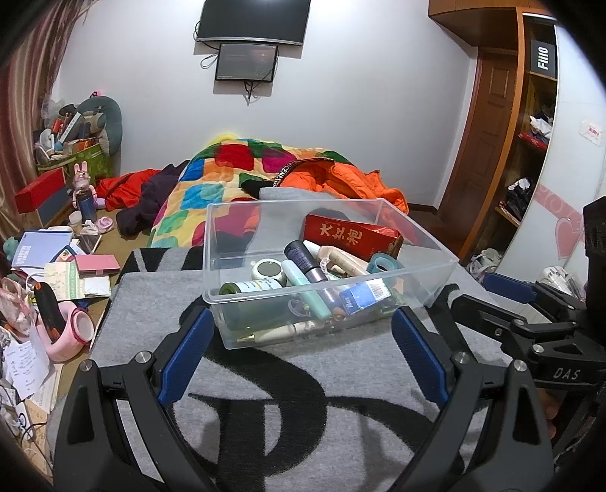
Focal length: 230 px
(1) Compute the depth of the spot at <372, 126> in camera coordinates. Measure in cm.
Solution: 171.5 cm, roughly.
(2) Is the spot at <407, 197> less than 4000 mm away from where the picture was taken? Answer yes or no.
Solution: yes
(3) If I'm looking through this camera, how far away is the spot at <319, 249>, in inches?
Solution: Close to 12.0 in.
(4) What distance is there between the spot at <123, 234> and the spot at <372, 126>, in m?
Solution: They're about 1.885 m apart.
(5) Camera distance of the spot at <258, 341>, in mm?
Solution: Roughly 190 mm.
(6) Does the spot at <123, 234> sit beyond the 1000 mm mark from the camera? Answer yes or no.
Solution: no
